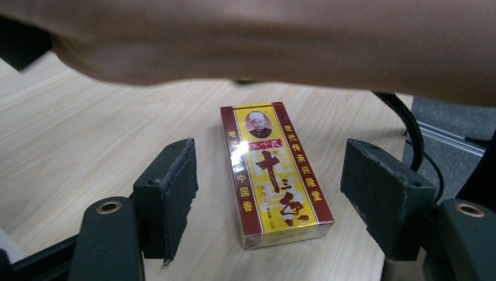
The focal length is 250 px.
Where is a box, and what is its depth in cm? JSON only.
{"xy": [284, 212], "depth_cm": 16.1}
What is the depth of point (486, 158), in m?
0.343
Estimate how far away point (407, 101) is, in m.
0.292
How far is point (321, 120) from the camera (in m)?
0.259
